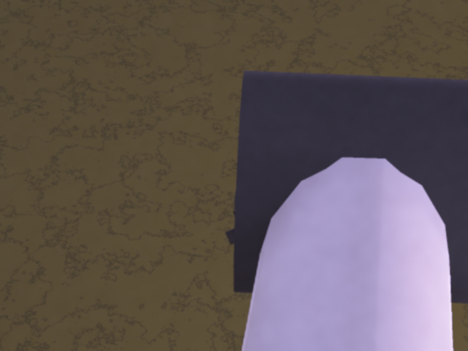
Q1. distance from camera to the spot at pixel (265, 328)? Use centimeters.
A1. approximately 39.3 cm

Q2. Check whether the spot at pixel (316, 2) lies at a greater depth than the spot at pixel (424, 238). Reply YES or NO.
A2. YES

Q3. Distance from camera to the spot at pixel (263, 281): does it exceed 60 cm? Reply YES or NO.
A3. NO

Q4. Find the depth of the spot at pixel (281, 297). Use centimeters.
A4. approximately 39.8 cm

